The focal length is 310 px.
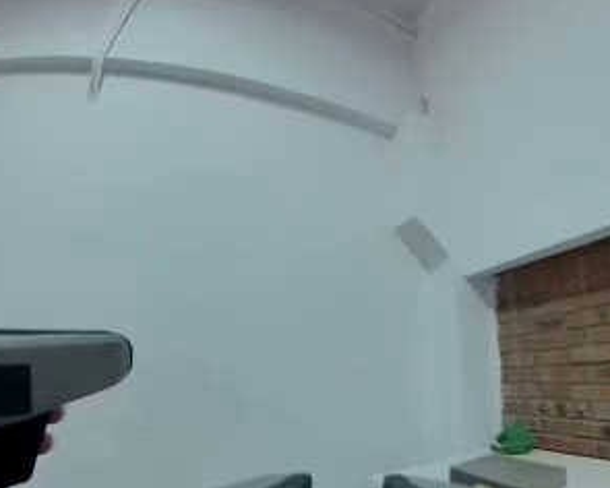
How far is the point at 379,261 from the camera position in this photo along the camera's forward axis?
3.902 ft

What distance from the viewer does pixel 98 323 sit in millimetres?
813

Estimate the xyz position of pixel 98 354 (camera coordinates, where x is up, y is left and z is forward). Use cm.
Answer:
(-5.3, 11.2, 14.6)

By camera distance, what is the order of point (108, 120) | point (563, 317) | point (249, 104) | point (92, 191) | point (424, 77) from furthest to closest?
point (424, 77), point (249, 104), point (108, 120), point (92, 191), point (563, 317)

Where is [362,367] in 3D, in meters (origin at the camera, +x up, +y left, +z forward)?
(-0.421, -0.197, 1.000)

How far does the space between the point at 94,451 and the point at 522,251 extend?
1.43 m

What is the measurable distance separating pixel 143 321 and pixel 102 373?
2.654ft

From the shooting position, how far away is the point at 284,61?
1362 mm

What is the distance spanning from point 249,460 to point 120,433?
0.38 metres

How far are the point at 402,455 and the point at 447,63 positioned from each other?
176.9cm

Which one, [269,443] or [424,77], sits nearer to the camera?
[269,443]

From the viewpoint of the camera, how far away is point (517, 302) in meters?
1.00

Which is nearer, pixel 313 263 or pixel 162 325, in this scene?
pixel 162 325

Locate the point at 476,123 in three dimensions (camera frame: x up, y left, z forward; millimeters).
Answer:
(521, -672, 1164)

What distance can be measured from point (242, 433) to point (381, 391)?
49.8 cm

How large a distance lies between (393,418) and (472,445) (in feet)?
1.03

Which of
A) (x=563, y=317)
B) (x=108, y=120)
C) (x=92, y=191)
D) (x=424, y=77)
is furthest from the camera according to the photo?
(x=424, y=77)

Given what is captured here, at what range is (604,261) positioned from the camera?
714 mm

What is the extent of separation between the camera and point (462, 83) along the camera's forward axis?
50.39 inches

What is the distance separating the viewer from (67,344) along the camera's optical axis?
0.465 feet

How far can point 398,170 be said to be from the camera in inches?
53.16

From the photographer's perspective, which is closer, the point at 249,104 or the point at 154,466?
the point at 154,466

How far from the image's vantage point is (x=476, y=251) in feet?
3.52
